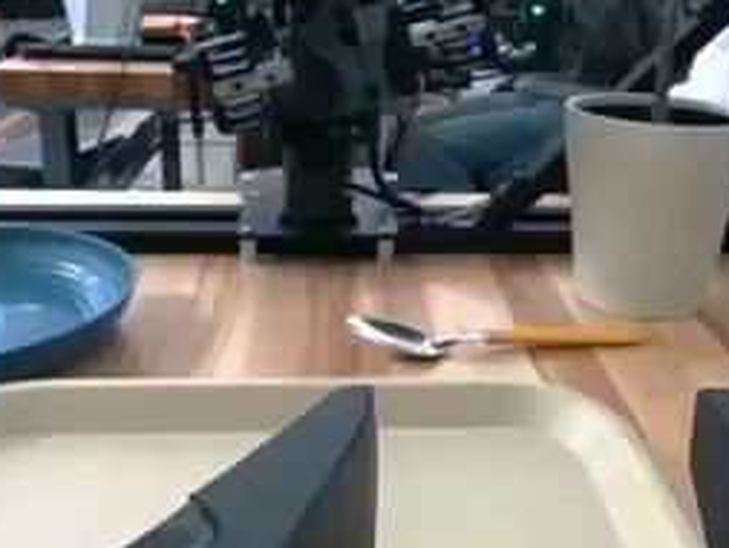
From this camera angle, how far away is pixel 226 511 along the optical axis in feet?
0.24

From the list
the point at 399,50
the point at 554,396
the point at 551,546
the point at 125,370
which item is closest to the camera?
the point at 551,546

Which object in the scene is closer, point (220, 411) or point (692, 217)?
point (220, 411)

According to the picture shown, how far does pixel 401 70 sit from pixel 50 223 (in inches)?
13.03

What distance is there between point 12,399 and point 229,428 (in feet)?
0.35

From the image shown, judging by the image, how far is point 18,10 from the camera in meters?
5.90

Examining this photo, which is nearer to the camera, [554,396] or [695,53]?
[554,396]

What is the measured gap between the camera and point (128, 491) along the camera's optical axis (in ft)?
1.49

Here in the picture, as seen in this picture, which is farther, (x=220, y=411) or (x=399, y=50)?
(x=399, y=50)

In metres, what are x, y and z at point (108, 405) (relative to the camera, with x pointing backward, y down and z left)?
(-0.498, 0.067, 0.130)

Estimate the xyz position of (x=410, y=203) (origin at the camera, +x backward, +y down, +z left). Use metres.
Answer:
(-0.797, -0.060, -0.041)

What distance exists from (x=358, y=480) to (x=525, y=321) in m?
0.57

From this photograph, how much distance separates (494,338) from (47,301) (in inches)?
12.02

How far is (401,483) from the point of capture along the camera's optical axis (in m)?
0.46

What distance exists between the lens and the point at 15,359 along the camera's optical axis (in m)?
0.53

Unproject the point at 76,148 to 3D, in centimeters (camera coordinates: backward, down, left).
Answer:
(-205.4, -26.6, 60.2)

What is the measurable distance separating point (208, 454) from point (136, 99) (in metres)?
1.42

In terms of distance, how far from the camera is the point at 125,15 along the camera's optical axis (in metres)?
1.99

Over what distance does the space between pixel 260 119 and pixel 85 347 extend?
0.26 metres

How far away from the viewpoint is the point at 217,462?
0.48 metres

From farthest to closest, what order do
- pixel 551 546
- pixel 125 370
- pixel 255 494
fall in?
1. pixel 125 370
2. pixel 551 546
3. pixel 255 494

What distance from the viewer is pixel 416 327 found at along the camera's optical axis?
64.1 cm

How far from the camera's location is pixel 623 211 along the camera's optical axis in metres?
0.62
